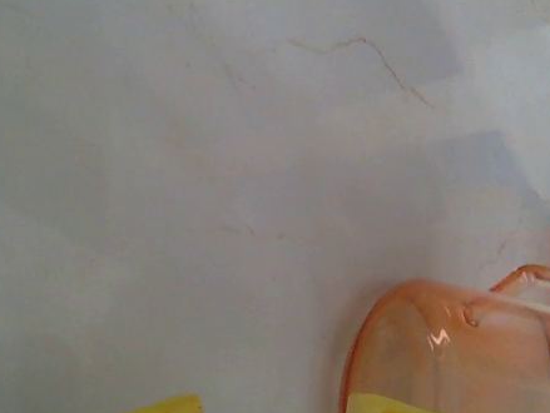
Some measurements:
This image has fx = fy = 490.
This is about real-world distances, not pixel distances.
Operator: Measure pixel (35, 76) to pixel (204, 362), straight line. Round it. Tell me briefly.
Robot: About 8 cm apart.
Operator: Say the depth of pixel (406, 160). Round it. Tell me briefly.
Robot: Approximately 24 cm.
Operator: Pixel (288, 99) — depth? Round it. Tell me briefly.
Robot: About 17 cm from the camera.
